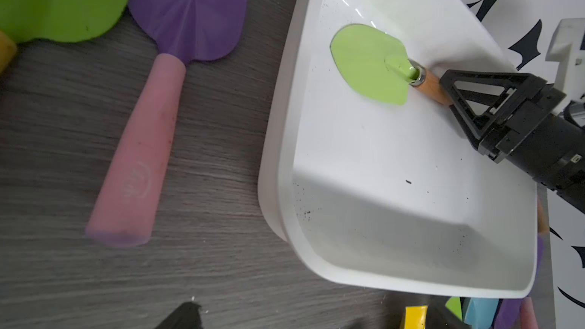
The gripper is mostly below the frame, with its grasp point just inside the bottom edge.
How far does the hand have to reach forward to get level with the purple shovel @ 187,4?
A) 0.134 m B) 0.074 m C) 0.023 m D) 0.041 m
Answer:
A) 0.134 m
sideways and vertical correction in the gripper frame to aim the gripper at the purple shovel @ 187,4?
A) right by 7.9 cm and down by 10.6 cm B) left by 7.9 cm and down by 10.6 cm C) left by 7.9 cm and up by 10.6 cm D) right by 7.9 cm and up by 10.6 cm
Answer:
C) left by 7.9 cm and up by 10.6 cm
